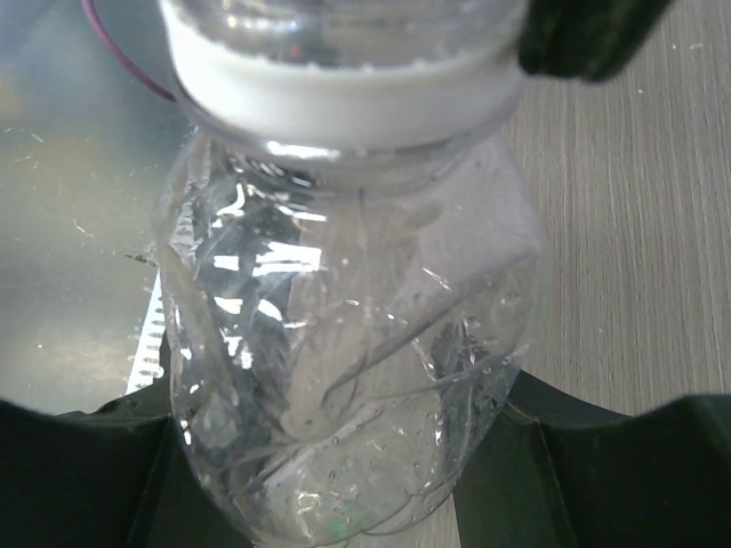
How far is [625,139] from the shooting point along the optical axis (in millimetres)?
378

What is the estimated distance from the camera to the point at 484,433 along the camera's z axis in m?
0.088

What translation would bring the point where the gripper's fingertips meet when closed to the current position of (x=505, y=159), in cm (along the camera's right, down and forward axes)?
(12.3, -11.8, 24.0)

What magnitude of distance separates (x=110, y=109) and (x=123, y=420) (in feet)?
1.679

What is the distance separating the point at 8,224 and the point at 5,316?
98mm

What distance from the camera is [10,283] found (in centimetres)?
42.7

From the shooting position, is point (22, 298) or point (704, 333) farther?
point (22, 298)

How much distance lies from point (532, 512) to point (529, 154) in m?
0.370

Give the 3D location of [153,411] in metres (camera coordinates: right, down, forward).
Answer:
(-0.034, 0.022, 0.071)

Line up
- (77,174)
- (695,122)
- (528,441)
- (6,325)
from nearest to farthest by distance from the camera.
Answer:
(528,441)
(695,122)
(6,325)
(77,174)

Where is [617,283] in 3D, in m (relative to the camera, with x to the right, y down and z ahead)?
(0.195, 0.008, 0.346)

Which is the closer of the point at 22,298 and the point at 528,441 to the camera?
the point at 528,441

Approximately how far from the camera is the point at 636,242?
0.352m

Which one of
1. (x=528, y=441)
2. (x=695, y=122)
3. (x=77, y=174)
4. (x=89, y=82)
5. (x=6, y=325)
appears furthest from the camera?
(x=89, y=82)

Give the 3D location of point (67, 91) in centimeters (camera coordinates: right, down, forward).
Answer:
(-33.0, -20.0, 48.7)

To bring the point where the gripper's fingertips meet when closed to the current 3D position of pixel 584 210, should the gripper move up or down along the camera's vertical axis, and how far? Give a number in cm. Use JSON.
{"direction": "up", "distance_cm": 7.0}

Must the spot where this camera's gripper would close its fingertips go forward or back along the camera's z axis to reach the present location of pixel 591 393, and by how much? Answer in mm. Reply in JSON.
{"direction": "forward", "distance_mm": 177}

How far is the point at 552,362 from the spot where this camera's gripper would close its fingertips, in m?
0.240

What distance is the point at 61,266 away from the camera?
424 millimetres

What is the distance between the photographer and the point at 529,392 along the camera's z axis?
0.278 feet

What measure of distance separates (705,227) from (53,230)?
0.583 m

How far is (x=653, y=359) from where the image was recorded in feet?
1.071

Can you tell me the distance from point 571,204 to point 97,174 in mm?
452

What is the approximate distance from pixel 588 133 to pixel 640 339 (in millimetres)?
180

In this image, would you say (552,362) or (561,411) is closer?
(561,411)

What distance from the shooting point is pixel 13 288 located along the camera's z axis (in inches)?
16.73

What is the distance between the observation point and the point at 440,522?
0.317m
